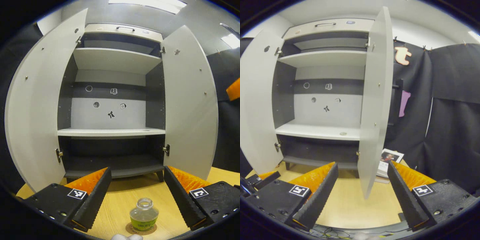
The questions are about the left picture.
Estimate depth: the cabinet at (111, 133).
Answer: It's roughly 36.3 centimeters from the lens.
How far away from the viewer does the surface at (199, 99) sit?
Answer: 24.6 centimeters, roughly.
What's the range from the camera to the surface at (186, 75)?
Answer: 29.2 centimeters, roughly.
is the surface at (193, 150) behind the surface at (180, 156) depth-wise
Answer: No.
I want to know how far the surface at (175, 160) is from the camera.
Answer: It's 34.3 centimeters away.
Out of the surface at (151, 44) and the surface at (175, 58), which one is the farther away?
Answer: I think the surface at (151, 44).
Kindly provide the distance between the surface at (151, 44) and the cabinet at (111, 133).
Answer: Roughly 61.2 centimeters in a straight line.
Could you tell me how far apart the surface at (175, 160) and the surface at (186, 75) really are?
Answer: Around 36.8 centimeters.
